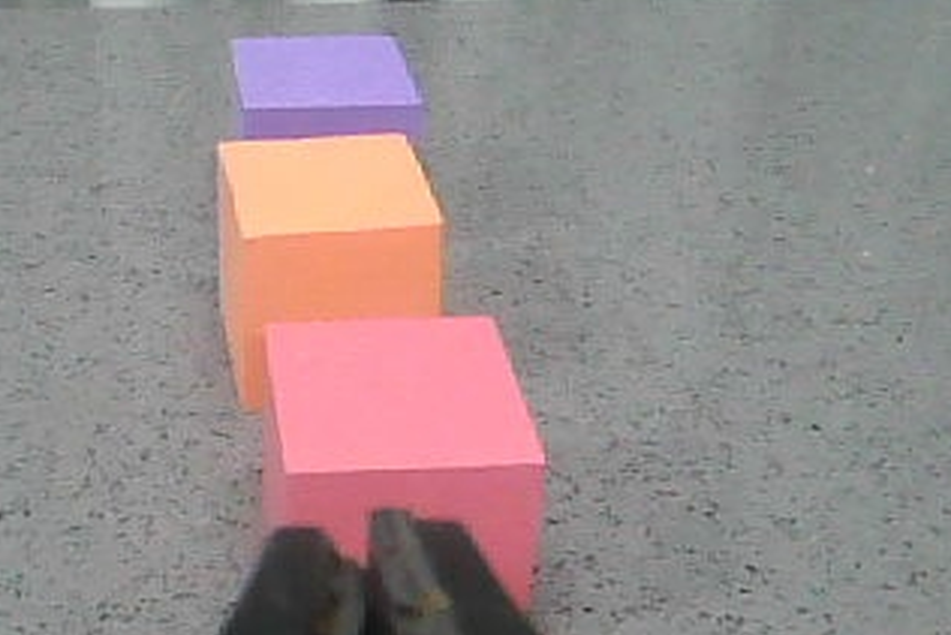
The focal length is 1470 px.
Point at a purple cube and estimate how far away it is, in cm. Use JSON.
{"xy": [302, 82], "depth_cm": 50.9}
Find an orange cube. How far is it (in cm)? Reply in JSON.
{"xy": [329, 218], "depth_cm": 42.2}
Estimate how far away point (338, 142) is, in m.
0.463
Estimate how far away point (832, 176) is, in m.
0.586
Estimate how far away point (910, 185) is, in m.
0.582
